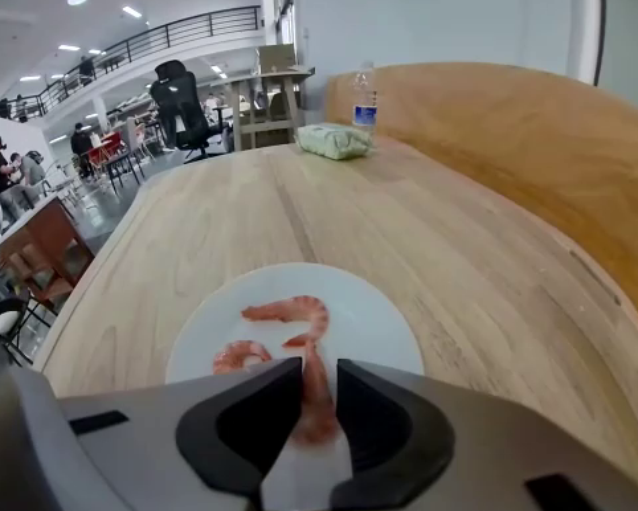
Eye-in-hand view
> what depth is the white plate at pixel (365, 314) at
5.4 inches
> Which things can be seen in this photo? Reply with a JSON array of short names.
["shrimp", "plate", "wooden table", "gripper", "plastic bottle", "pale green soft package", "chairs", "railing", "people"]
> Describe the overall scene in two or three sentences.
A gripper reaches over a light wooden table towards pink shrimp. Behind the table is a large, bright indoor space with chairs, people and an upper level with a dark railing.
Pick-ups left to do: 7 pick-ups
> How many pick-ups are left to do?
7 pick-ups
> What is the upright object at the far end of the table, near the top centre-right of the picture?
It is a clear plastic bottle with a blue and white label.
